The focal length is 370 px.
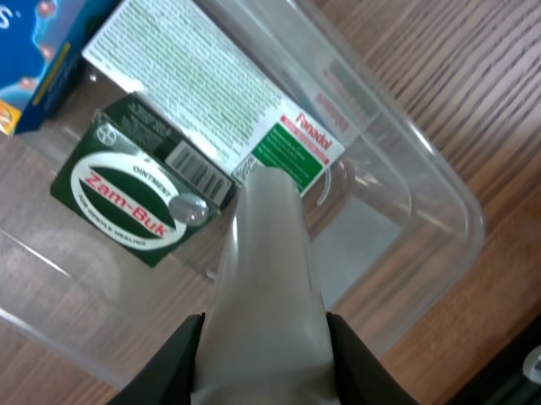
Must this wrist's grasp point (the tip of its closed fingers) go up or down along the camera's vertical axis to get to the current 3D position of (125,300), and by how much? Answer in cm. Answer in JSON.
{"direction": "down", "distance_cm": 2.6}

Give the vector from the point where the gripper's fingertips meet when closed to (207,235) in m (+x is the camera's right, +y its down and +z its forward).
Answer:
(-0.036, -0.014, 0.122)

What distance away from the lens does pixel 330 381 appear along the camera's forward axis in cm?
7.1

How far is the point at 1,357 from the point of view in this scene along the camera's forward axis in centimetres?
22.2

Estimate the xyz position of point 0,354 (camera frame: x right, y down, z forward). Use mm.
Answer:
(-166, 94, 221)

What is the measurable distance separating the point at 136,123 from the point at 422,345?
0.239 meters

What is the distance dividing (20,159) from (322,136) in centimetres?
16.0

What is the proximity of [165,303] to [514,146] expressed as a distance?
0.785 feet

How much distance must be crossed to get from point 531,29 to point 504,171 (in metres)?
0.083

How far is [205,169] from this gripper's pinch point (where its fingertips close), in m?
0.095

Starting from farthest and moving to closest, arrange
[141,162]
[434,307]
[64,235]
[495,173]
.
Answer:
[434,307] → [495,173] → [64,235] → [141,162]

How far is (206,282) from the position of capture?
22.6cm

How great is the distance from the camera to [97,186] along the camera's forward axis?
6.44 inches

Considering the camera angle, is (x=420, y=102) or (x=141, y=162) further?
(x=420, y=102)

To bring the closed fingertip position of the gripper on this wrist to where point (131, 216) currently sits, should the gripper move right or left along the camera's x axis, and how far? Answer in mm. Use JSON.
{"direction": "left", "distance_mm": 63}

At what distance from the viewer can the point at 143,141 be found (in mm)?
160

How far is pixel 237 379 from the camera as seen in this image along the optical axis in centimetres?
6.6

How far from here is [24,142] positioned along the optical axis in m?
0.191

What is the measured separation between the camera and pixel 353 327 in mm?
249

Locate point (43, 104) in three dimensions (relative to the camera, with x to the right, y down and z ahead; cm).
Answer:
(-10.8, -4.7, 17.2)

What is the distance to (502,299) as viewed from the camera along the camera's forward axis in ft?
0.849

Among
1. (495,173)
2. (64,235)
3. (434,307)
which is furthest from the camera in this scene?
(434,307)

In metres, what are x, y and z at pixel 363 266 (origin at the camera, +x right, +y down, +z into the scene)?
(0.060, 0.041, 0.237)

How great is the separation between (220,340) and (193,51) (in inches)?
5.35

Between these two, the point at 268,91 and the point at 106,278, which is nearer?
the point at 268,91

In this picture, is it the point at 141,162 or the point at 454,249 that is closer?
the point at 141,162

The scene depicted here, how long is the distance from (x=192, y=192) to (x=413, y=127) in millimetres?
136
